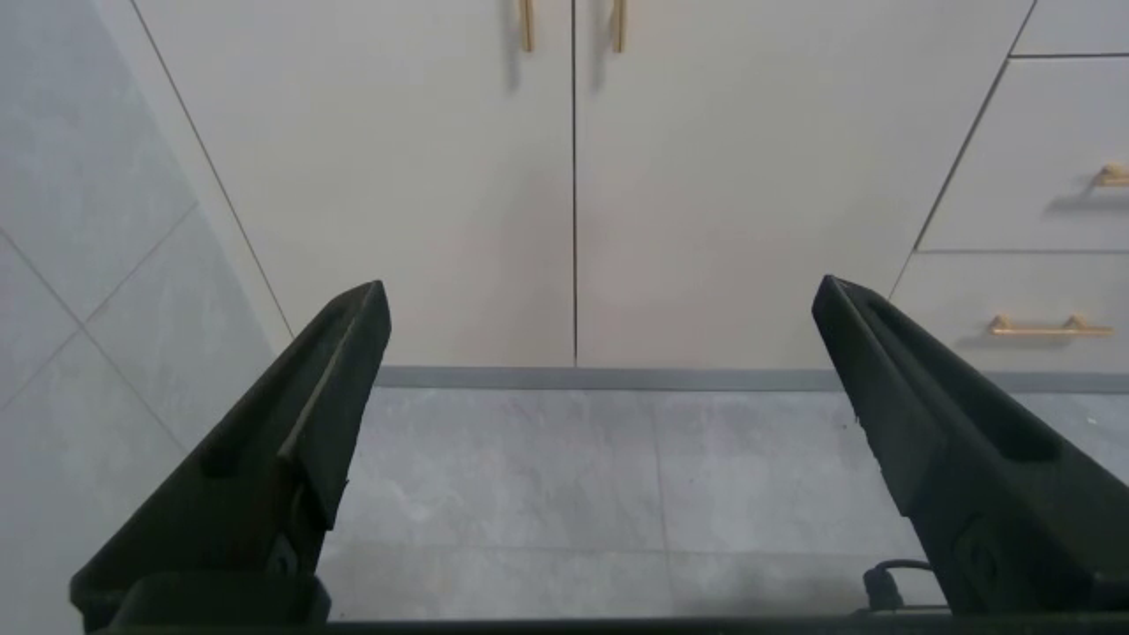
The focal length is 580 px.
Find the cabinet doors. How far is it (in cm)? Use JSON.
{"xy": [741, 177], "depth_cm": 66.4}
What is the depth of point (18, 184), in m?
0.464
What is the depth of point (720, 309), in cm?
81.5
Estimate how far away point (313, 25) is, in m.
0.548
